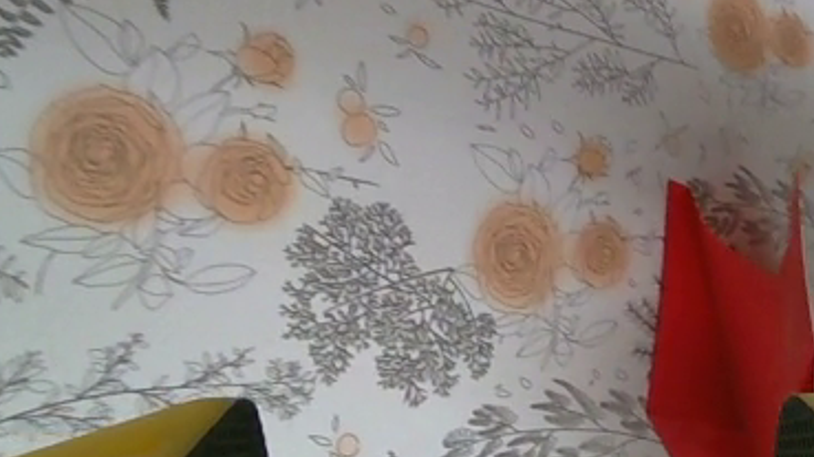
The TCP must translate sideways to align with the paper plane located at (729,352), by 0.094 meters to the right.
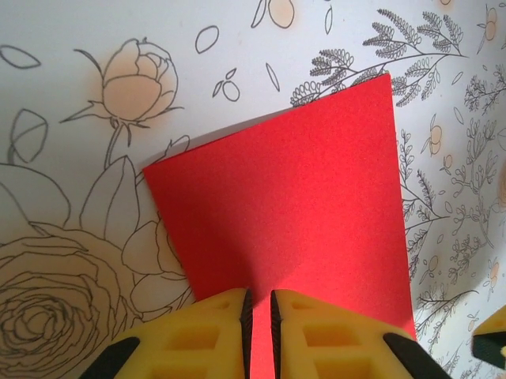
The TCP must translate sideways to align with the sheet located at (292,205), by 0.010 meters to the right.
